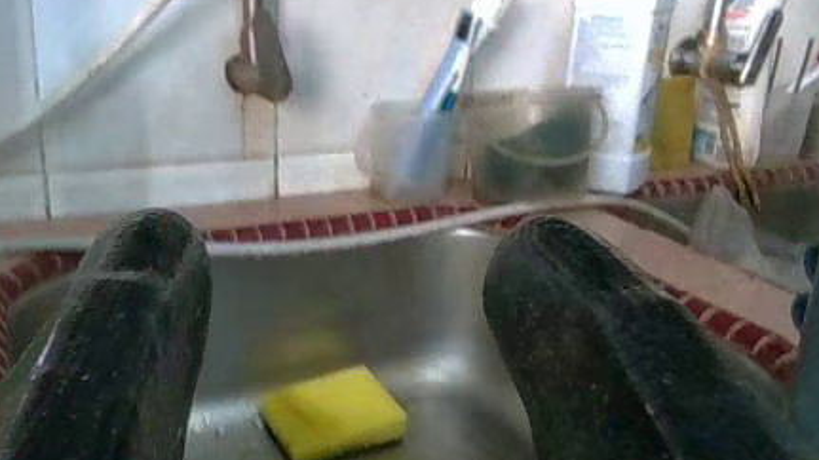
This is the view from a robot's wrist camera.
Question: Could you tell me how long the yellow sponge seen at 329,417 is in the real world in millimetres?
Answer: 97

